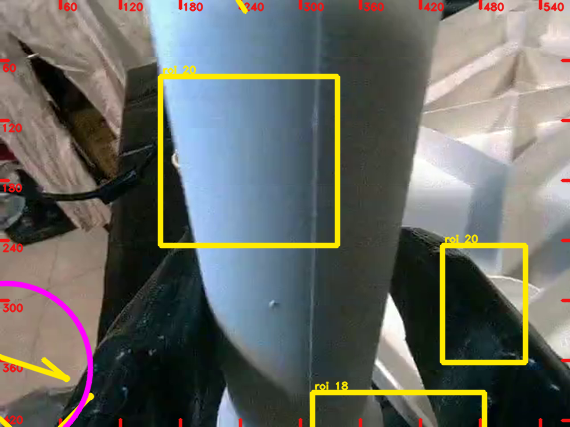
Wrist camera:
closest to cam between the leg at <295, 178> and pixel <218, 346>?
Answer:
The leg at <295, 178> is closer.
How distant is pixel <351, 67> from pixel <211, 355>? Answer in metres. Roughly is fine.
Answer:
About 0.06 m.
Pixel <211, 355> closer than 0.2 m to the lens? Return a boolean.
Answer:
true
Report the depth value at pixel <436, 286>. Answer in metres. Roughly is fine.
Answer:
Somewhere near 0.07 m.
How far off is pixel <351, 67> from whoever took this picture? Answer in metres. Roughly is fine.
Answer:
Looks like 0.04 m.
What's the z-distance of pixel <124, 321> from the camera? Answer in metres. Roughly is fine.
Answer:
Roughly 0.06 m from the viewpoint.
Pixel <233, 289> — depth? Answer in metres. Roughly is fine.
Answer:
Maybe 0.06 m.
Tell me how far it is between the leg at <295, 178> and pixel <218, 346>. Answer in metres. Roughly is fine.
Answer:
0.04 m
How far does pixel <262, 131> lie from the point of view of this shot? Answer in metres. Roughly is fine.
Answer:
About 0.05 m from the camera.
